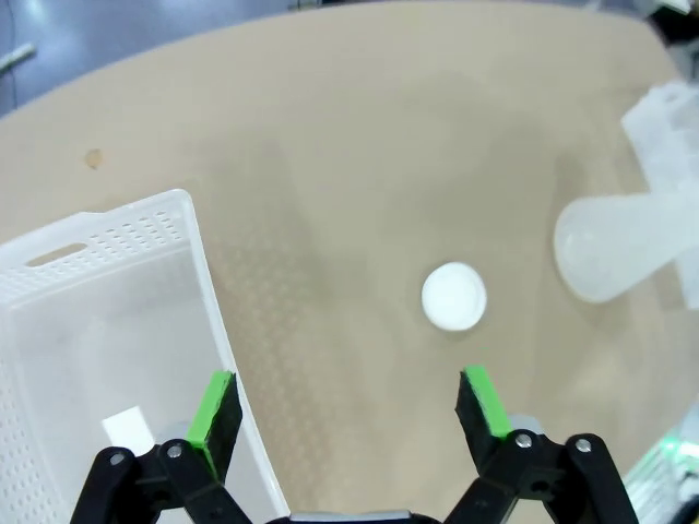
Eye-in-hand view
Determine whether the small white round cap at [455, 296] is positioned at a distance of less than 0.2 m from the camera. no
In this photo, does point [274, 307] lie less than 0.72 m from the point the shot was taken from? yes
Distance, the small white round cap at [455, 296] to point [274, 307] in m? approx 0.145 m
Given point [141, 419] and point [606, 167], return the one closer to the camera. It's point [141, 419].
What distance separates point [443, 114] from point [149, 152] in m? The distance is about 0.270 m.
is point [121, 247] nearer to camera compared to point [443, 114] yes
